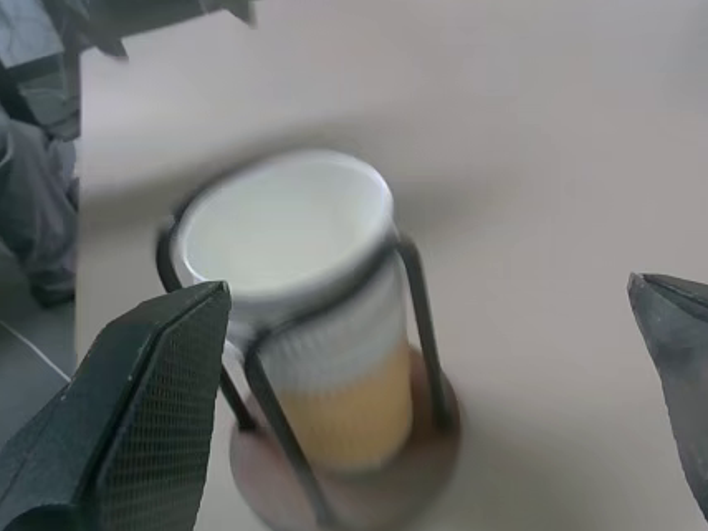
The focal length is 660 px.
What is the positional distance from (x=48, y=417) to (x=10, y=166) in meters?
1.40

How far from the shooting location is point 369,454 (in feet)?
0.85

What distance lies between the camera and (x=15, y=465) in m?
0.06

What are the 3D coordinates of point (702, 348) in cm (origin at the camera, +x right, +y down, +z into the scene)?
(4.4, 1.0, 8.0)

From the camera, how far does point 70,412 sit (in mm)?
67

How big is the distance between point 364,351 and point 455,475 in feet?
0.28

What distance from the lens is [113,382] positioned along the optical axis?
0.07 meters

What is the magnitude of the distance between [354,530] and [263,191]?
0.14 metres

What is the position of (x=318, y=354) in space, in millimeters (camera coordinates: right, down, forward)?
(-11, 28, 206)

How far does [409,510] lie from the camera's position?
0.26 m

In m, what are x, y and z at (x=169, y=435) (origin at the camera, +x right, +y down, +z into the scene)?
(-0.021, 0.020, 0.077)

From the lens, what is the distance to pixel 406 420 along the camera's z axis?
268mm

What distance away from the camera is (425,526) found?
0.26 m

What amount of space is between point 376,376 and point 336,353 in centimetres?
2.6

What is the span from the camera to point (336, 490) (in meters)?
0.27

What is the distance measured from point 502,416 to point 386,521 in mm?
67

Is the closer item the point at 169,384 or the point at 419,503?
the point at 169,384

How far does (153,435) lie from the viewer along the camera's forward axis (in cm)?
7.2

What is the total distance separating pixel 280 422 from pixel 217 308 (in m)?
0.12
